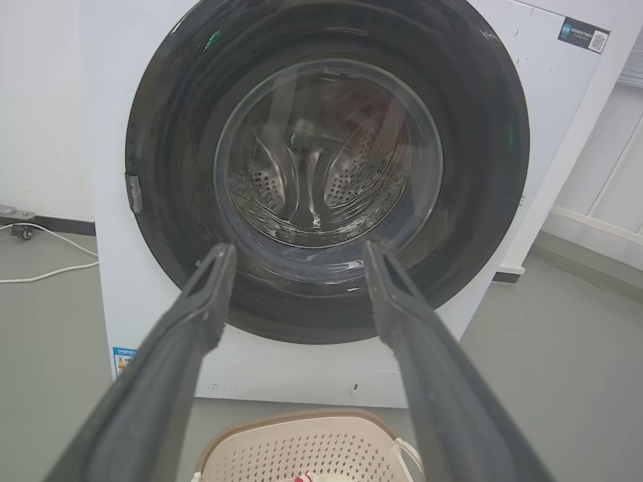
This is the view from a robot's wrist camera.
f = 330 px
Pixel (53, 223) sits 40.2 inches from the camera.
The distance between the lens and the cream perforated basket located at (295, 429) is 20.0 inches.
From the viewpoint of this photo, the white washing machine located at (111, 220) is 16.6 inches away.
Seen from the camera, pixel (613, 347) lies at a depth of 43.1 inches.
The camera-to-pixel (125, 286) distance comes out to 18.8 inches.
